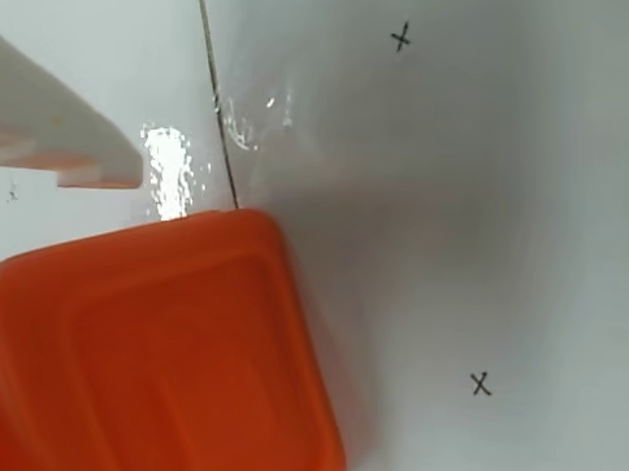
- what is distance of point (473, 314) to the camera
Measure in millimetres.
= 167
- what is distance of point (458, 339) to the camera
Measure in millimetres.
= 171
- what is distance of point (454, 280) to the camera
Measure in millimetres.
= 167
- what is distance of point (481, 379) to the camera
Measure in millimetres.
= 171
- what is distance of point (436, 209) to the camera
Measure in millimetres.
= 165
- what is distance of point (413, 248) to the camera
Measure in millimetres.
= 171
